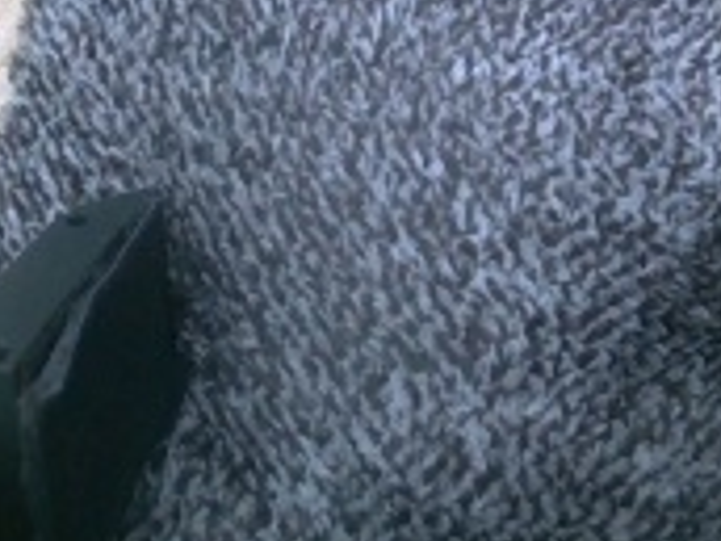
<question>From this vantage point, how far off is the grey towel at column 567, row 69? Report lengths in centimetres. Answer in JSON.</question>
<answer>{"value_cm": 9.4}</answer>
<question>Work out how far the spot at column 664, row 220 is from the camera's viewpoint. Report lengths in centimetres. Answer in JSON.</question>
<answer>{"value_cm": 9.0}</answer>
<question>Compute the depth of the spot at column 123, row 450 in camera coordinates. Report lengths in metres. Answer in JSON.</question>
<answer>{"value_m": 0.076}</answer>
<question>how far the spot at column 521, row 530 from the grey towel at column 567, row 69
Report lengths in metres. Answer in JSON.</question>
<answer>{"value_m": 0.046}</answer>
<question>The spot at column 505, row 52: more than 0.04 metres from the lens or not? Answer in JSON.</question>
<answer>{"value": true}</answer>
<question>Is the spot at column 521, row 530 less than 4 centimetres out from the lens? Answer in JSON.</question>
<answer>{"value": false}</answer>
